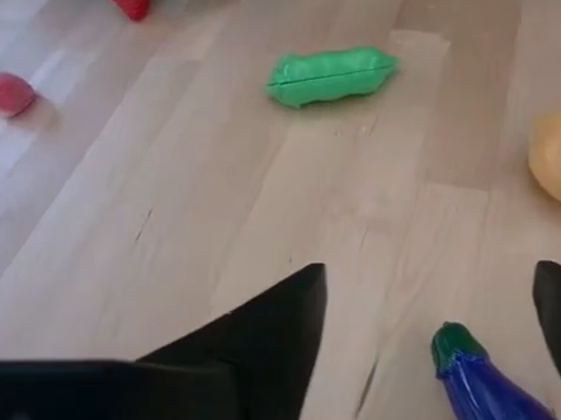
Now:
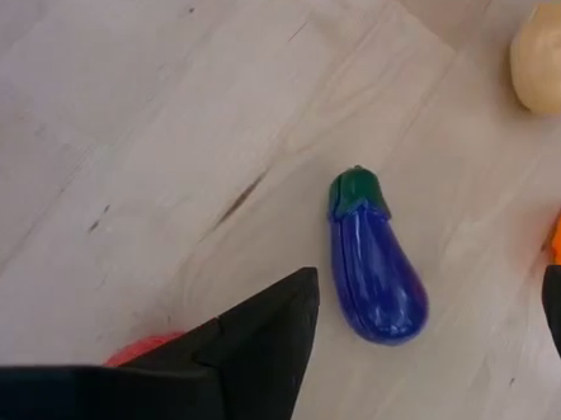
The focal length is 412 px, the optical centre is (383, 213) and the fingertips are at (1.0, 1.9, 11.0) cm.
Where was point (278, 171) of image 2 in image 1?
[388, 348]
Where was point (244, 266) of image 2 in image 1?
out of view
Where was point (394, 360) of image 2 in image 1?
out of view
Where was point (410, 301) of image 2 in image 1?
out of view
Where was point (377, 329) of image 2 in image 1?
out of view
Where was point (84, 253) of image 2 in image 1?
out of view
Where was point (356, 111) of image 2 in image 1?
[428, 274]
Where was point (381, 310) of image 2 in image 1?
out of view
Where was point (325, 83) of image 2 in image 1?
[396, 265]
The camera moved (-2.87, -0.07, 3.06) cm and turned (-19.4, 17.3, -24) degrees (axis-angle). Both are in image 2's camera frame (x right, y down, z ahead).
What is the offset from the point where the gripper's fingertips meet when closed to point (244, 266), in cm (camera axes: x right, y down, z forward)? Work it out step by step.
Same point in image 1: out of view, so can't triangulate
Depth by eye ≈ 15.9 cm
Right of the camera = (x - centre x) * depth / focal length = (244 - 383) * 15.9 / 412 = -5.4 cm
Down from the camera = (y - centre y) * depth / focal length = (266 - 213) * 15.9 / 412 = 2.0 cm
From the fingertips = (right, down, depth) - fingertips = (-5.4, 2.0, 15.9) - (1.0, 1.9, 11.0) = (-6.4, 0.1, 4.9) cm
Between the fingers? no
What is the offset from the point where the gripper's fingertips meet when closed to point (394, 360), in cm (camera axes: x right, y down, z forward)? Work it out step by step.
Same point in image 1: out of view, so can't triangulate
Depth by eye ≈ 17.6 cm
Right of the camera = (x - centre x) * depth / focal length = (394 - 383) * 17.6 / 412 = 0.5 cm
Down from the camera = (y - centre y) * depth / focal length = (360 - 213) * 17.6 / 412 = 6.3 cm
From the fingertips = (right, down, depth) - fingertips = (0.5, 6.3, 17.6) - (1.0, 1.9, 11.0) = (-0.5, 4.4, 6.6) cm
Between the fingers? no
